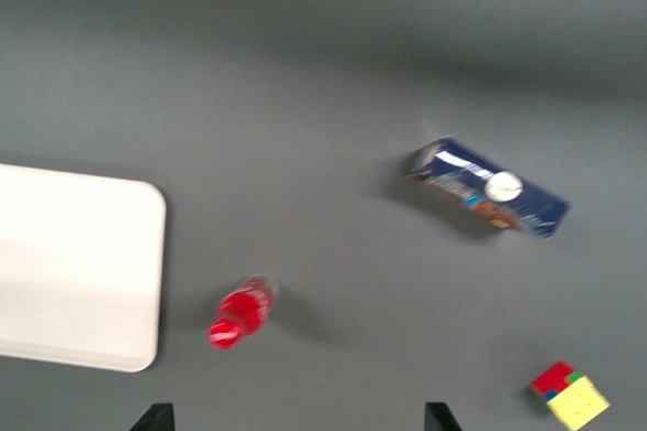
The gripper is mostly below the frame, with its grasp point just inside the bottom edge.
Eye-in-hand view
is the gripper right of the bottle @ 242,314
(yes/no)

Yes.

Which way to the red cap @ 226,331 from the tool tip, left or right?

left

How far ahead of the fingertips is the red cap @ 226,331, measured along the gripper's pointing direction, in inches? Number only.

10.1

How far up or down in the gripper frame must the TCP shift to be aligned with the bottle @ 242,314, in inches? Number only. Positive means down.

1.5

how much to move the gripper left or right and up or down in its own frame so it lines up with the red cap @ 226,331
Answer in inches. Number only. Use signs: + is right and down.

(-3.3, 1.7)

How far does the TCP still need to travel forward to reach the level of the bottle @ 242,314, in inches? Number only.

11.7

